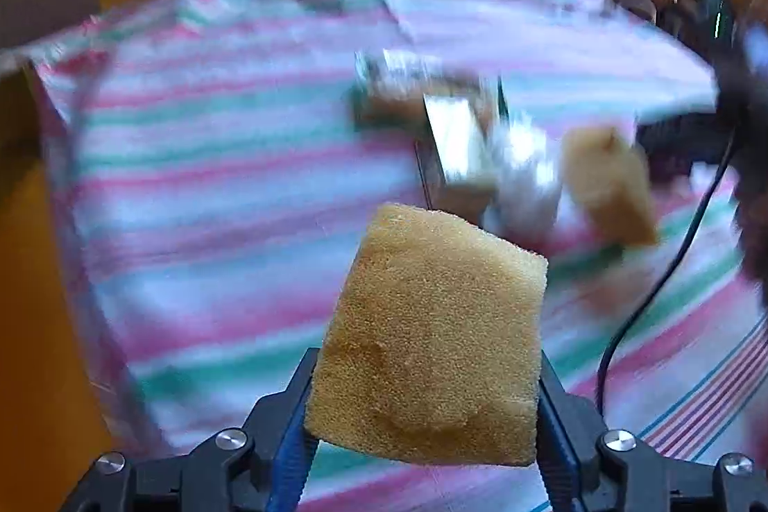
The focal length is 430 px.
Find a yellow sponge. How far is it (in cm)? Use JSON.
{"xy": [427, 371], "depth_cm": 9.3}
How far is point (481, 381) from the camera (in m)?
0.092
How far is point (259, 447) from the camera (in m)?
0.072
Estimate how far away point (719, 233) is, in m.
0.298
